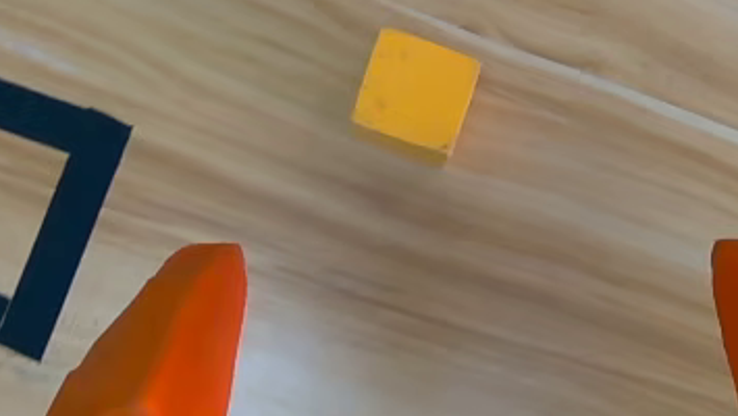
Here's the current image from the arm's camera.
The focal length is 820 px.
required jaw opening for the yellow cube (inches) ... 1.6
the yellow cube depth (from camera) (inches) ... 12.0
